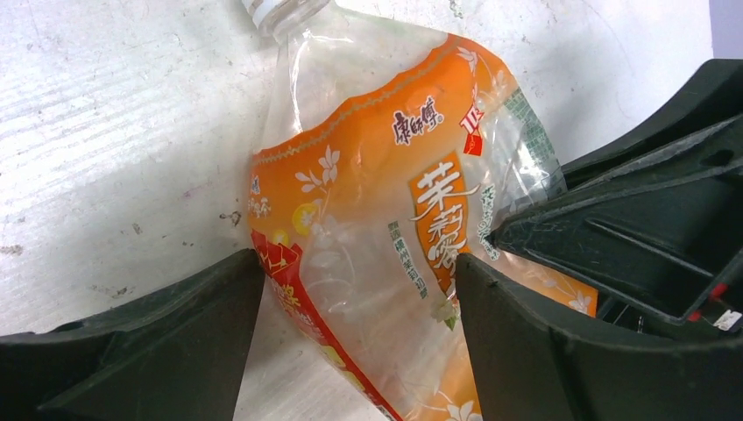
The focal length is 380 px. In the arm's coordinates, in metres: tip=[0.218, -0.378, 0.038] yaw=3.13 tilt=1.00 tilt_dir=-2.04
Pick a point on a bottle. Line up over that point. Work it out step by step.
Bottle: pixel (403, 149)
Spot straight below the gripper: (356, 258)
Offset right in the picture ≈ -0.005 m (measured parallel to the ground, though from here the point appears right of the landing spot)
Offset up in the picture ≈ 0.038 m
Picture right, in the arm's axes = (cos(yaw), sin(yaw)) = (cos(3.13), sin(3.13)) = (-1.000, 0.012)
Picture up, in the arm's axes = (-sin(yaw), cos(yaw)) = (-0.012, -1.000)
Move = offset right × picture right + offset up × picture up = -0.005 × (-1.000, 0.012) + 0.038 × (-0.012, -1.000) = (0.005, -0.038) m
Target = tip + move = (0.218, -0.378) + (0.005, -0.038) = (0.223, -0.416) m
Distance to move = √(0.005² + (-0.038)²) = 0.038 m
Already lined up (within 0.02 m)? 0.038 ≥ 0.02, so no
